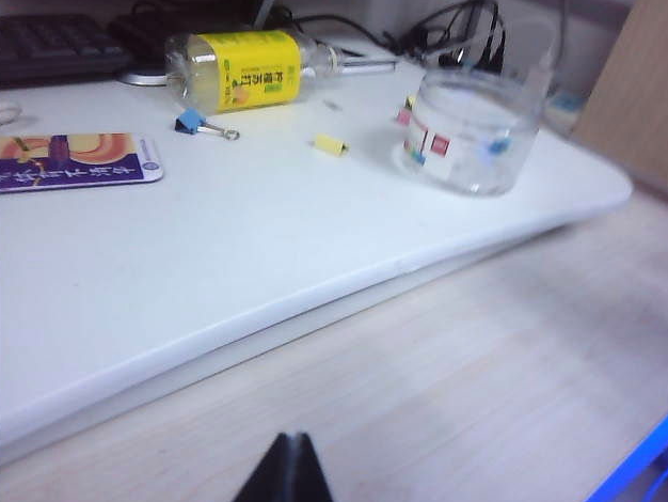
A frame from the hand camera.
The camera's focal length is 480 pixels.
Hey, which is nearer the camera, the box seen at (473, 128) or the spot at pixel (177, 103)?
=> the box seen at (473, 128)
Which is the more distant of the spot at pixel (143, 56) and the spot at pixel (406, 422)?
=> the spot at pixel (143, 56)
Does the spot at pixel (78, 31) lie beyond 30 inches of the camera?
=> no
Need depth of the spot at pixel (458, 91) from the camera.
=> 14.3 inches
